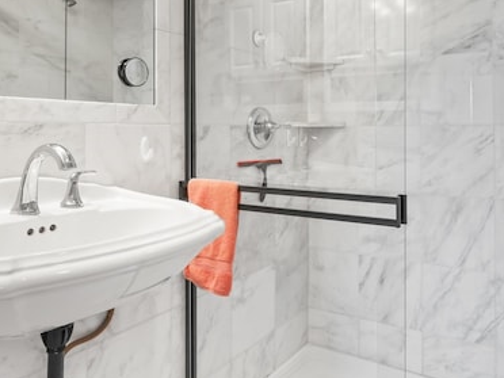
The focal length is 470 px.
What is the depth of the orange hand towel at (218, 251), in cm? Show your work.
Endpoints: (214, 179), (210, 293)
Physical size: about 34.3 cm
Apparent size = sqrt((214 - 210)^2 + (293 - 179)^2) = 114 px
Distance = focal length * physical size / apparent size = 470 * 34.3 / 114 = 141.4 cm
